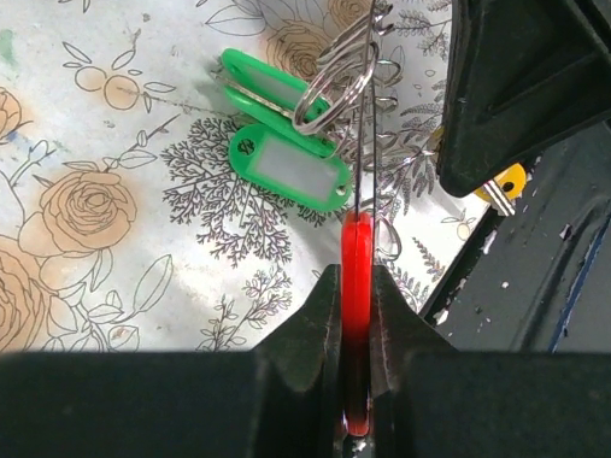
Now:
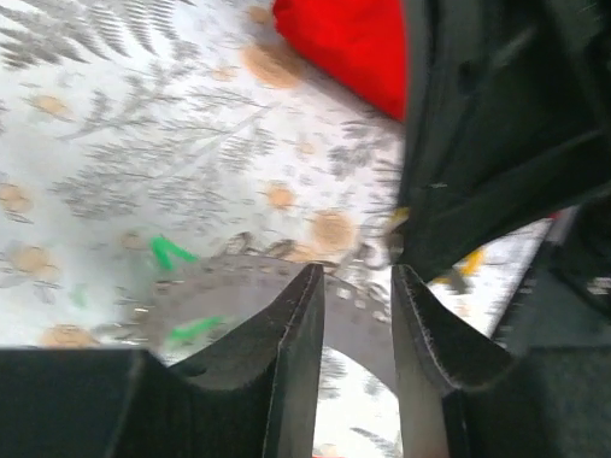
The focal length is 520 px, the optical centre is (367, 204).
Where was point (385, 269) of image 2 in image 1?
[413, 70]
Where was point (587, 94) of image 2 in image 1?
moved
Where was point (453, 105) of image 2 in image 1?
moved
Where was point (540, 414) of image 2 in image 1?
on the gripper
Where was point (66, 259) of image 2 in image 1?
out of view
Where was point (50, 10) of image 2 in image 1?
out of view
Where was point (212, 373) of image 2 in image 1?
on the gripper
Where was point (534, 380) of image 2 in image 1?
on the gripper
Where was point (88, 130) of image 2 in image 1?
out of view
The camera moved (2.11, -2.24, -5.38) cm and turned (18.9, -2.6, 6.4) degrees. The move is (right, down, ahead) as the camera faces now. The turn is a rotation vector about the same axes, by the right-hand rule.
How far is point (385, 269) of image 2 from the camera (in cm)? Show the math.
Same point in image 1: (413, 70)
Lens distortion: small
With the camera's turn undone = (413, 70) rotated by (-18.9, 2.6, -6.4) degrees = (430, 238)
Shift in x = 430 - 385 = 45 px
Pixels from centre = 430 - 367 = 63 px
Depth = (focal length × move right - pixels from centre × move ahead) / shift = (520 × 2.11 - 63 × (-5.38)) / 45 = (1097.2 - (-338.94)) / 45 = 1436.14 / 45 = 31.9 cm
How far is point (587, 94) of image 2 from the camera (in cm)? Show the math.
Same point in image 1: it moved, so can't triangulate
Depth ≈ 13.3 cm
